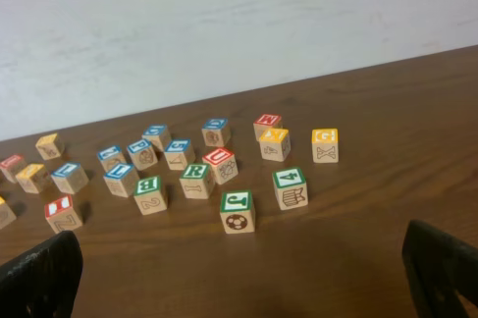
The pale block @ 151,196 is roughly 0.03 m across.
